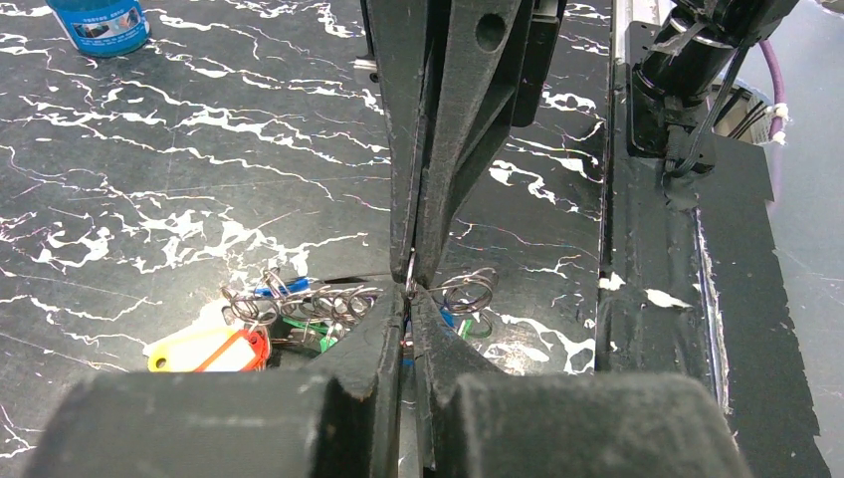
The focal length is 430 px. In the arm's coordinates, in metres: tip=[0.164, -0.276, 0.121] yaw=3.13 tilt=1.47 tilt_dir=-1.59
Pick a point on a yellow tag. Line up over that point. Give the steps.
Yellow tag: at (180, 354)
Where the gripper would land: (393, 384)
Error right in the image ≈ -0.117 m
Error up in the image ≈ 0.012 m
Image right, in the arm's axes = (cos(yaw), sin(yaw)) = (cos(3.13), sin(3.13)) = (-1.000, 0.012)
Image up, in the arm's axes = (-sin(yaw), cos(yaw)) = (-0.012, -1.000)
Move = error right * image right + error up * image up = -0.117 * (-1.000, 0.012) + 0.012 * (-0.012, -1.000) = (0.117, -0.013) m
Target = tip + move = (0.164, -0.276) + (0.117, -0.013) = (0.281, -0.289) m
Distance to move = sqrt(0.117^2 + (-0.013)^2) = 0.118 m
Lined up before the move (within 0.02 m)? 0.118 >= 0.02, so no
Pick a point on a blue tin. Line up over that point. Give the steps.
Blue tin: at (104, 24)
Where the gripper would land: (393, 384)
Error right in the image ≈ -0.248 m
Error up in the image ≈ 0.276 m
Image right, in the arm's axes = (cos(yaw), sin(yaw)) = (cos(3.13), sin(3.13)) = (-1.000, 0.012)
Image up, in the arm's axes = (-sin(yaw), cos(yaw)) = (-0.012, -1.000)
Move = error right * image right + error up * image up = -0.248 * (-1.000, 0.012) + 0.276 * (-0.012, -1.000) = (0.245, -0.279) m
Target = tip + move = (0.164, -0.276) + (0.245, -0.279) = (0.409, -0.555) m
Distance to move = sqrt(0.245^2 + (-0.279)^2) = 0.371 m
Lined up before the move (within 0.02 m)? 0.371 >= 0.02, so no
